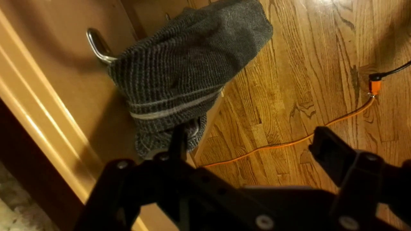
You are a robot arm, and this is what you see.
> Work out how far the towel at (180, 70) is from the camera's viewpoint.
Estimated at 213 mm.
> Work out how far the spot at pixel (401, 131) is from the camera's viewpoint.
Estimated at 948 mm.
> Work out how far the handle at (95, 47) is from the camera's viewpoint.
Estimated at 183 mm.
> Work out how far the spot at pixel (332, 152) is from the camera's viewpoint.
Estimated at 136 mm.
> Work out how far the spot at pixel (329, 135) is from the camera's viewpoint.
Estimated at 141 mm.
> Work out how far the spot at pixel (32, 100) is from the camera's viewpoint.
Estimated at 140 mm.
